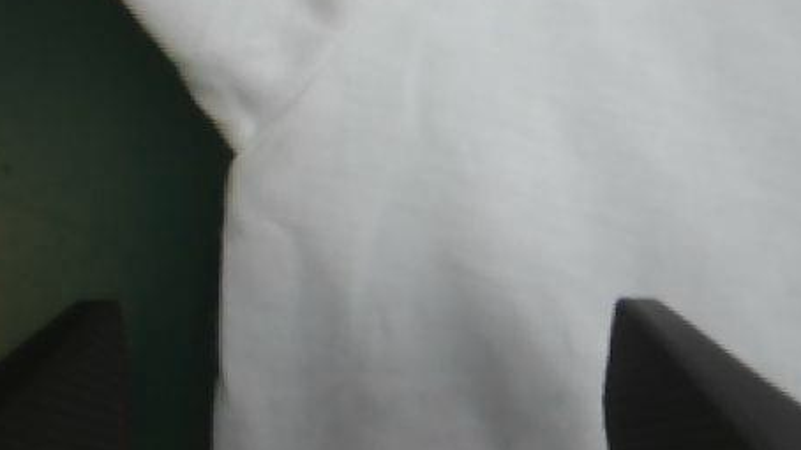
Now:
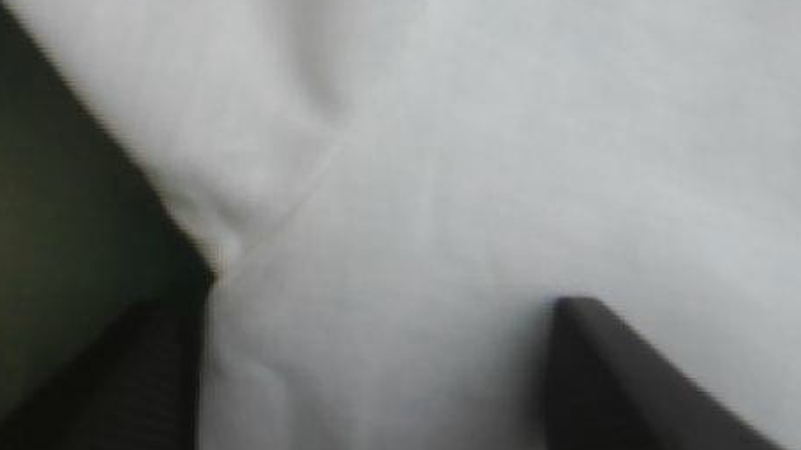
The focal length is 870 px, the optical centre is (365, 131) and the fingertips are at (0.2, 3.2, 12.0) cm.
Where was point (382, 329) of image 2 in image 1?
[375, 198]
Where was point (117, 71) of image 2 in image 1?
out of view
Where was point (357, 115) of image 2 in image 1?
[350, 19]
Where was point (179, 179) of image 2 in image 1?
[205, 69]
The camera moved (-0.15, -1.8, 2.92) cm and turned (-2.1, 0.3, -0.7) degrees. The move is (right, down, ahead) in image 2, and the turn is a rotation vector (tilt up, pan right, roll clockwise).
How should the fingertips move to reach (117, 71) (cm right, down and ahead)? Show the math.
Match in image 1: out of view, so can't triangulate
Depth ≈ 11.0 cm
Right of the camera = (x − centre x) × depth ÷ focal length = (117 − 365) × 11.0 ÷ 870 = -3.1 cm
Down from the camera = (y − centre y) × depth ÷ focal length = (71 − 131) × 11.0 ÷ 870 = -0.8 cm
From the fingertips = (right, down, depth) − fingertips = (-3.1, -0.8, 11.0) − (0.2, 3.2, 12.0) = (-3.3, -4.0, -1.0) cm
Would closing now pinch that exact spot? no
